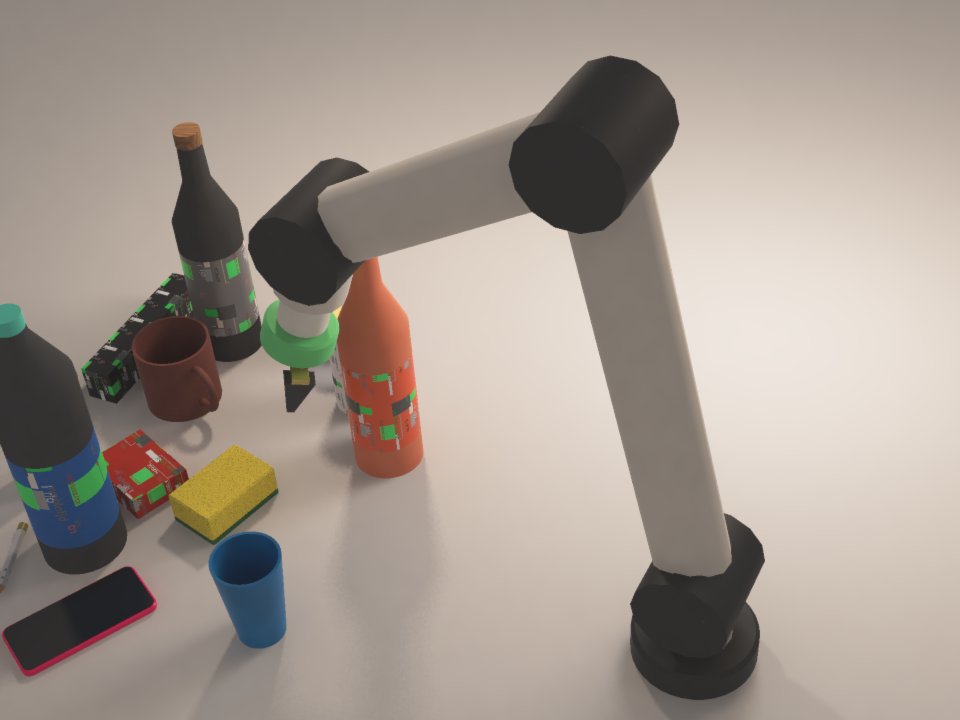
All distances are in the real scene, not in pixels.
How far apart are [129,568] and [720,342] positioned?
0.722 metres

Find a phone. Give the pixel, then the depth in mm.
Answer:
[78,620], 1402 mm

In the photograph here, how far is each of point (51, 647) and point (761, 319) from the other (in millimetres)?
887

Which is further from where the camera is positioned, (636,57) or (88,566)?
(636,57)

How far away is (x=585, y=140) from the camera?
3.182ft

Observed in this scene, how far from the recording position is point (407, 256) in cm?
184.1

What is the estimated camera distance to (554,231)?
1.865 metres

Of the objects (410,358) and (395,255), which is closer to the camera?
(410,358)

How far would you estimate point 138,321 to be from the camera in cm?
169.7

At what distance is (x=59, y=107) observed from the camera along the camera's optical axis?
2.178 meters

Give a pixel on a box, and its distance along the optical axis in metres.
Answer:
[142, 473], 1.526 metres

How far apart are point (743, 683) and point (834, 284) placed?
622 millimetres

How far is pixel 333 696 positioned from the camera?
52.26 inches

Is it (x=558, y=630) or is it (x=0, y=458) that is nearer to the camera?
(x=558, y=630)

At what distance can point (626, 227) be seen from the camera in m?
1.032

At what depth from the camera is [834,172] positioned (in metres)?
1.932

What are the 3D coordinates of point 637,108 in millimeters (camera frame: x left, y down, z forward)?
(-111, -178, 1001)

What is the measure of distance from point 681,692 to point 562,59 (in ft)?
3.921

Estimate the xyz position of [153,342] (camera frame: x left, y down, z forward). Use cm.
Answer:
(37.8, -2.0, 164.0)
